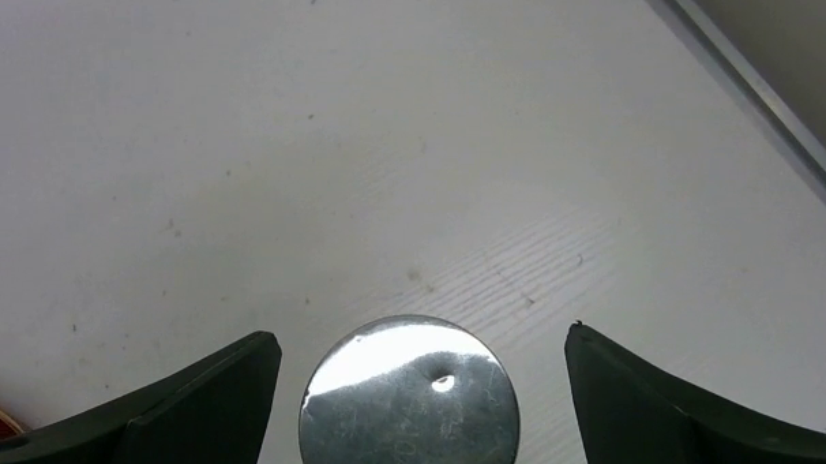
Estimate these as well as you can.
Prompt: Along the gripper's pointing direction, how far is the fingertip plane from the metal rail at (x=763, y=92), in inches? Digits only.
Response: 8.7

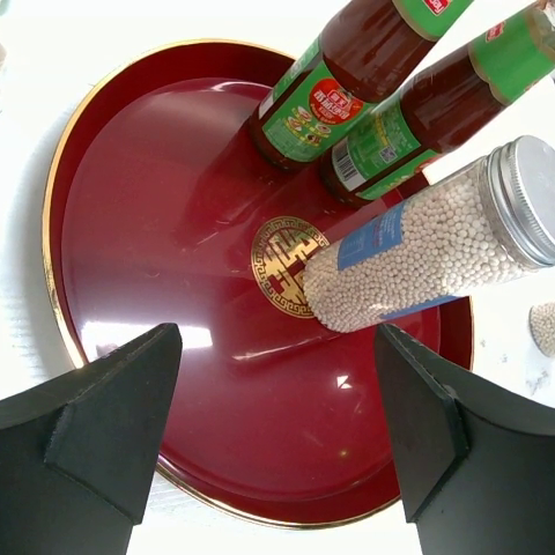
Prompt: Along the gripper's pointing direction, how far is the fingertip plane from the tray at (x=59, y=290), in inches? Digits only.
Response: 1.6

